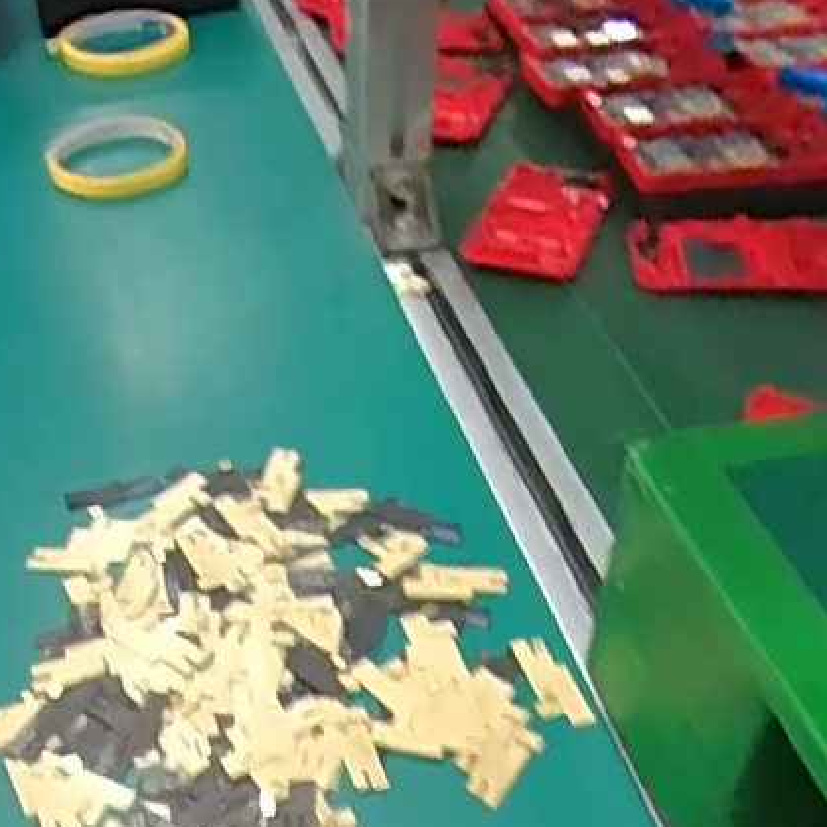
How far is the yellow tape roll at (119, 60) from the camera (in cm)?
85.9
